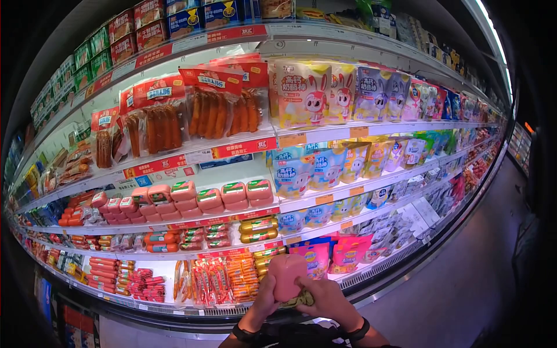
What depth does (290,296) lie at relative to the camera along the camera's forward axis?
30.1 centimetres

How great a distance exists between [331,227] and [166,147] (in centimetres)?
98.3

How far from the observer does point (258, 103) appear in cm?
54.1

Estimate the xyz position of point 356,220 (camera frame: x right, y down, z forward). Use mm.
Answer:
(568, 310, 1058)

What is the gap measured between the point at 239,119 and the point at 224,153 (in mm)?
116

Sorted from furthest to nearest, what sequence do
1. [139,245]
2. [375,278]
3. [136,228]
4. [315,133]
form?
[375,278] > [139,245] > [136,228] > [315,133]

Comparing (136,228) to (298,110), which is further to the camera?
(136,228)

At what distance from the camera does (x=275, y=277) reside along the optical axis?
30.8cm

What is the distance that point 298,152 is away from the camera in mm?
759

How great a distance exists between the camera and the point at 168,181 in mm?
924

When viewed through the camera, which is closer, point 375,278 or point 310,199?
point 310,199

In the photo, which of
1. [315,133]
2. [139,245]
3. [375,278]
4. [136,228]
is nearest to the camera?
[315,133]

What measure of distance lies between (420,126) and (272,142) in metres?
0.753

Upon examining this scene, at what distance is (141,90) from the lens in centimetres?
41.6

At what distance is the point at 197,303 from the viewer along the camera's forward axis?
0.839 meters

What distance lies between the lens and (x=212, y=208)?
698mm

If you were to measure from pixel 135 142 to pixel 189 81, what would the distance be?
27.9 cm

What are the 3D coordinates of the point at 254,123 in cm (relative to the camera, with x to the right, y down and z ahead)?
(-5.2, -15.7, 55.2)

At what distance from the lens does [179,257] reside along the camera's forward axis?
35.72 inches

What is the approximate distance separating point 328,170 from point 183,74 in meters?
0.649

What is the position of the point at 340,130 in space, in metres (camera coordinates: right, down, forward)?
(0.244, -0.151, 0.582)

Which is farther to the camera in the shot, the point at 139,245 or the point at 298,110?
the point at 139,245

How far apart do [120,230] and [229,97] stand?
0.896 metres
